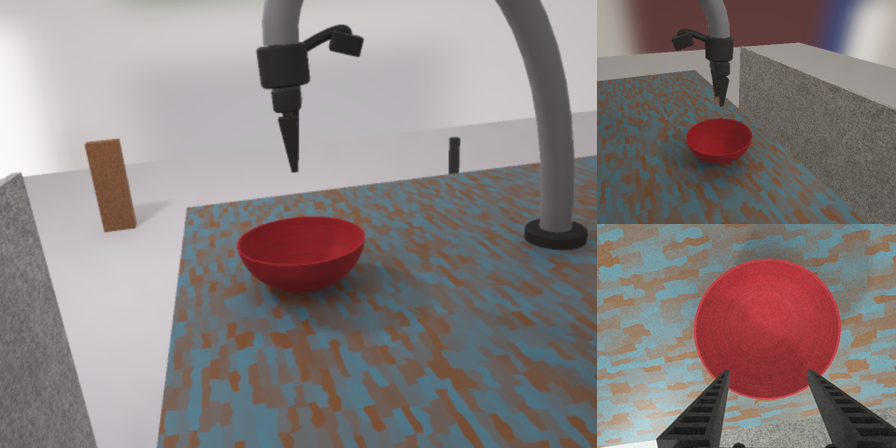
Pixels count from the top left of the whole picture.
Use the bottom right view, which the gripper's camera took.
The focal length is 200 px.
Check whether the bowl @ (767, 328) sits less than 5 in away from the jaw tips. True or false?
false

